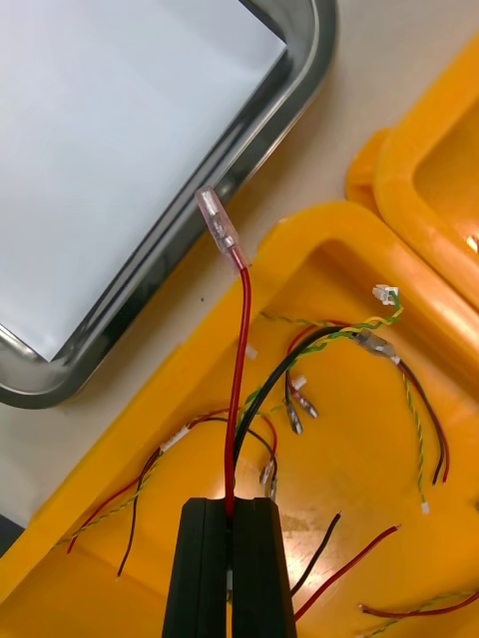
Q: Does the camera see the spot at 120,201 at a greater distance than the spot at 116,582?
[A] No [B] Yes
A: A
Q: What's the depth of the spot at 328,630 in this frame?
[A] 14 cm [B] 30 cm [C] 65 cm [D] 7 cm
A: B
Q: Tell me the distance between the camera and the spot at 110,291.
[A] 32 cm [B] 22 cm [C] 46 cm [D] 67 cm
A: B
